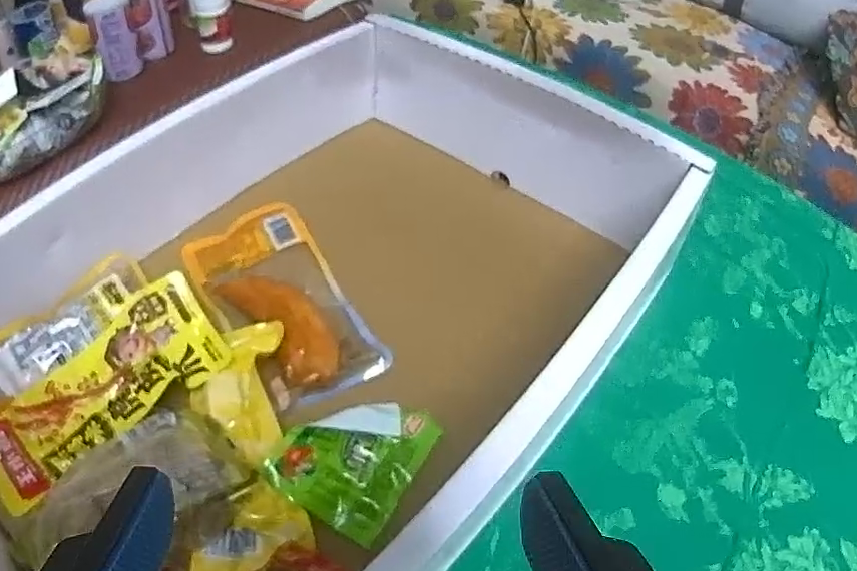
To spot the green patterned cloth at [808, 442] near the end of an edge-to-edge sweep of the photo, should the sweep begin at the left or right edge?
left
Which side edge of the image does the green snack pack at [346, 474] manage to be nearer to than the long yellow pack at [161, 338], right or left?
right
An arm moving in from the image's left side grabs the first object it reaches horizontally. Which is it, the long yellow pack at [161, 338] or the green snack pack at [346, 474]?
the long yellow pack
